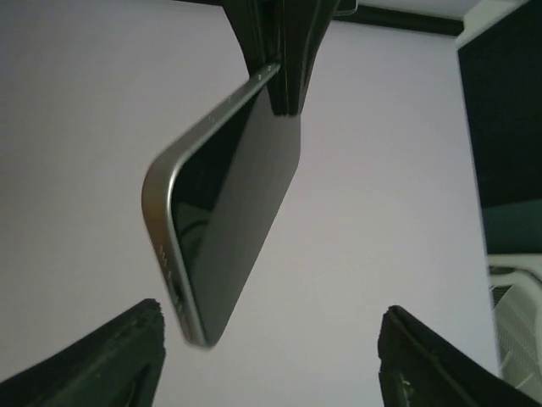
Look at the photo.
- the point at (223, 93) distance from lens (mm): 634
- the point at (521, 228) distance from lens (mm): 1845
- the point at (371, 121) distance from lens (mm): 692
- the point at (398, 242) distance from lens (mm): 652
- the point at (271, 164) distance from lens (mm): 152
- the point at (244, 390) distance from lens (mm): 545
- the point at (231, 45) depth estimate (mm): 657
